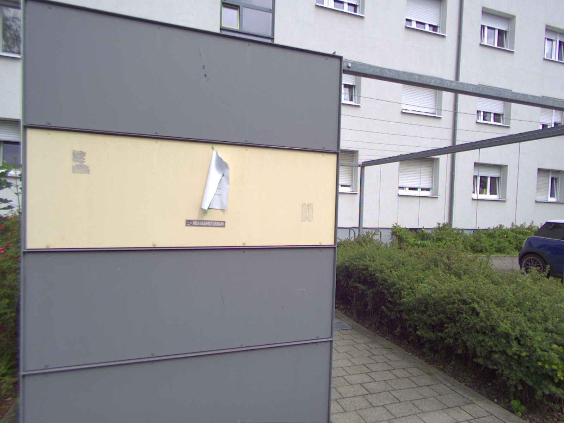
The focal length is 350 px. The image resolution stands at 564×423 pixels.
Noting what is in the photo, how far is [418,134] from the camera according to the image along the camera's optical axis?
1249 centimetres

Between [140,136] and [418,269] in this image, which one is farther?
[418,269]

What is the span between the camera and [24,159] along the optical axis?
1567 millimetres

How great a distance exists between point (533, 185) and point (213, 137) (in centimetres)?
1741

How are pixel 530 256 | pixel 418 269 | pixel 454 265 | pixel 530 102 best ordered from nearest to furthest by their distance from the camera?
1. pixel 530 102
2. pixel 454 265
3. pixel 418 269
4. pixel 530 256

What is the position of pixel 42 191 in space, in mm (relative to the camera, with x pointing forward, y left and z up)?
(1576, 1096, 87)

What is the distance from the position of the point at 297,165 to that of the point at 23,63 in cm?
137

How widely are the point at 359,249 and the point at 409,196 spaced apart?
823 cm

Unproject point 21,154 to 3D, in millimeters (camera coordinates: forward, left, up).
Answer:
(1523, 1151, 240)

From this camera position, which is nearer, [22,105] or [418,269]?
[22,105]

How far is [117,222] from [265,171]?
81 cm

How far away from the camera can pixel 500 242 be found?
11.8 meters

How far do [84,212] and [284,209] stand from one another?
1021 millimetres

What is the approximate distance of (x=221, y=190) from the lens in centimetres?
180

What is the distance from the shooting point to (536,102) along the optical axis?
267 cm

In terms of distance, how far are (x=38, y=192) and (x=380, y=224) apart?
37.7 ft

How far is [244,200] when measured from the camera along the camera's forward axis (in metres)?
1.89

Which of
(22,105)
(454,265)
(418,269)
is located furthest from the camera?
(418,269)

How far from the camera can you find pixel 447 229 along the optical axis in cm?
1187

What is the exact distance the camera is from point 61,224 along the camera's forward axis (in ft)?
5.42

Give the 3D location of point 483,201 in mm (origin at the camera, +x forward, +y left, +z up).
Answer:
(13629, -7847, 366)

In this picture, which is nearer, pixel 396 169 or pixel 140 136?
pixel 140 136

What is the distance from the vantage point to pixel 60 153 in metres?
1.57
